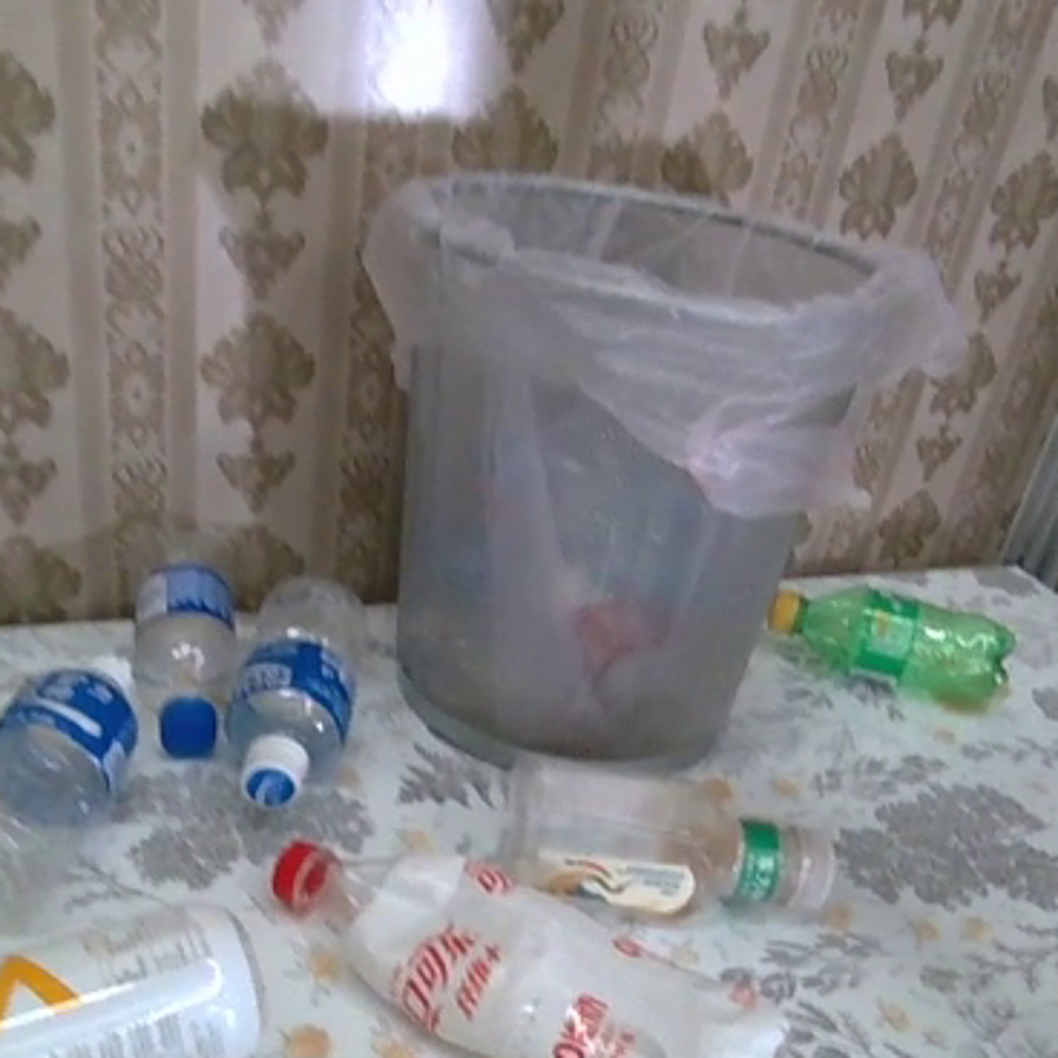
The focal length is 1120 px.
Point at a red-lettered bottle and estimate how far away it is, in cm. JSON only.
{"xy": [498, 970], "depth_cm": 45.8}
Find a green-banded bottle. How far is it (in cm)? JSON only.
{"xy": [878, 633], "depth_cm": 74.7}
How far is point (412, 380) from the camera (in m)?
0.577
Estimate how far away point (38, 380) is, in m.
0.623
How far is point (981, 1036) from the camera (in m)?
0.519
